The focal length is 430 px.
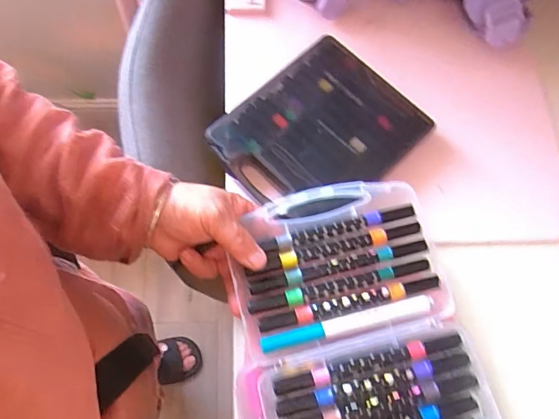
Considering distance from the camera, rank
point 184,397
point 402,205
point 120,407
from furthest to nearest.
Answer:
point 184,397, point 402,205, point 120,407

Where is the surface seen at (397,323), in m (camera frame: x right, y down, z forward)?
(0.091, 0.089, 0.330)

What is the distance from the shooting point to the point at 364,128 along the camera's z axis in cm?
40.1

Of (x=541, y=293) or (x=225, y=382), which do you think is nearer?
(x=541, y=293)

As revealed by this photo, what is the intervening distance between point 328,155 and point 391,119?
2.81 inches

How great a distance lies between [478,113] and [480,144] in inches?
1.44

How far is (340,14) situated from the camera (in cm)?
46.9

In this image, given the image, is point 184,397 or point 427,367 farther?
point 184,397

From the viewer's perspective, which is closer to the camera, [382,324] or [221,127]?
[382,324]

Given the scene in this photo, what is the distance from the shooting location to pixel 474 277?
1.289 ft

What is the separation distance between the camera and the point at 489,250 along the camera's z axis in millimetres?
396

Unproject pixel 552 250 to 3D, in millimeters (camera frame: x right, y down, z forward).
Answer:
(250, 38, 398)

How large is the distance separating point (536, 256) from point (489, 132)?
18.3 cm

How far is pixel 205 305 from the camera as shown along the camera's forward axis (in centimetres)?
105.5

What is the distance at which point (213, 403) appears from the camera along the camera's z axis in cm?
103.8

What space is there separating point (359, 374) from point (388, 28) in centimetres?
36.7

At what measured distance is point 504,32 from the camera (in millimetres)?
443

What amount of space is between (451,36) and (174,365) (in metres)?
0.876

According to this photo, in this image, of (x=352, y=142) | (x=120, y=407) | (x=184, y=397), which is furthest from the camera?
(x=184, y=397)

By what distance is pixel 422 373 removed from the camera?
1.039 feet

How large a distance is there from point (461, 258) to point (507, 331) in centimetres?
7.4

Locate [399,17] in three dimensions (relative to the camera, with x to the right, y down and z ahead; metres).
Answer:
(0.130, -0.209, 0.479)

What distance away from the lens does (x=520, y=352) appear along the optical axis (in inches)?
14.76
